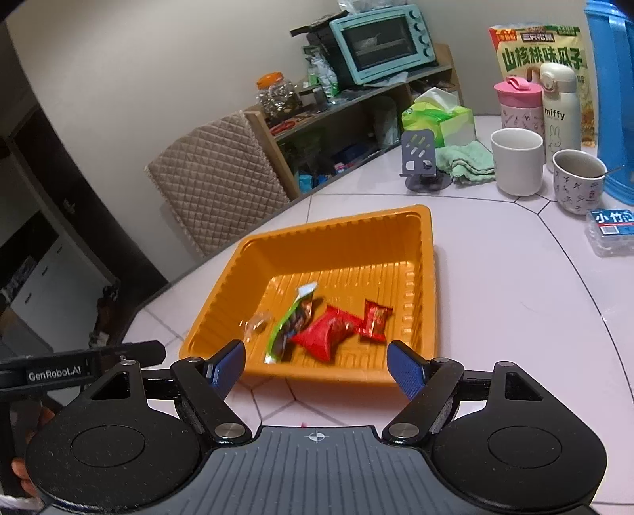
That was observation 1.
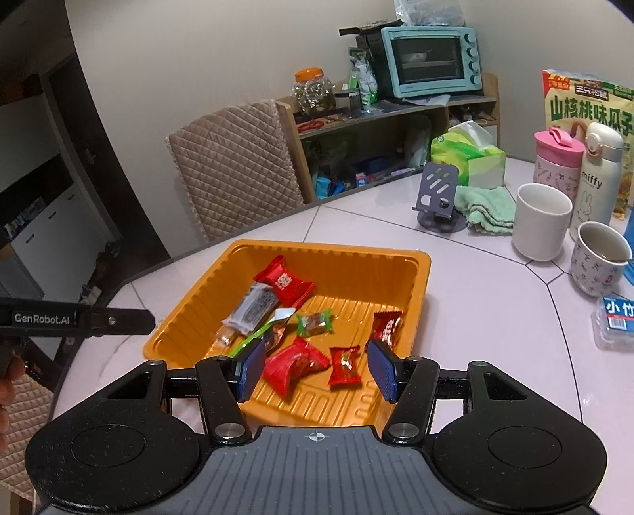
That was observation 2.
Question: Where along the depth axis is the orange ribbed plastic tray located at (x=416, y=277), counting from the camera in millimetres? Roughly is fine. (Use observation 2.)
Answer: 280

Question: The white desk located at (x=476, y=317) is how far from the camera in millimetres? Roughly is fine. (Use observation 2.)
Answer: 301

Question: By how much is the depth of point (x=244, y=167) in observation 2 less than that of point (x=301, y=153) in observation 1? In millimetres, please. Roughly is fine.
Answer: 263

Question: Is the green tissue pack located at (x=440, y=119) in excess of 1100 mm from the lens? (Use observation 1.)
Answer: No

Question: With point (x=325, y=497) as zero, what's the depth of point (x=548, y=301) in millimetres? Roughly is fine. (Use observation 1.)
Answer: 204

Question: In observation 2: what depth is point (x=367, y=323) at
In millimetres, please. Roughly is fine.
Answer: 333

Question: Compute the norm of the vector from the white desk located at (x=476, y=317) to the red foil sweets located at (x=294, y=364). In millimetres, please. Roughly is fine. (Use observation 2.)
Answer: 207

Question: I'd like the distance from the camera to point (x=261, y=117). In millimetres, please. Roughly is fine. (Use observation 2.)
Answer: 951

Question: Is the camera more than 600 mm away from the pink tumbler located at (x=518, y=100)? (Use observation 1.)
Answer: No

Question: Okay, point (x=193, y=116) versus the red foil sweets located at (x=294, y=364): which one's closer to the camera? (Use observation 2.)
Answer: red foil sweets located at (x=294, y=364)

